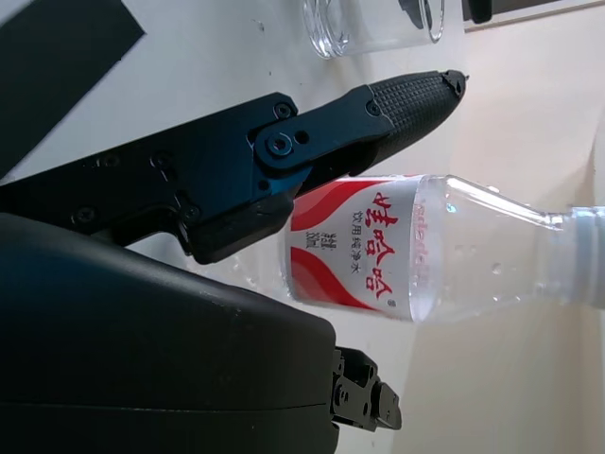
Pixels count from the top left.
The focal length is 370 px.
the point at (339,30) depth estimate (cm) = 26.0
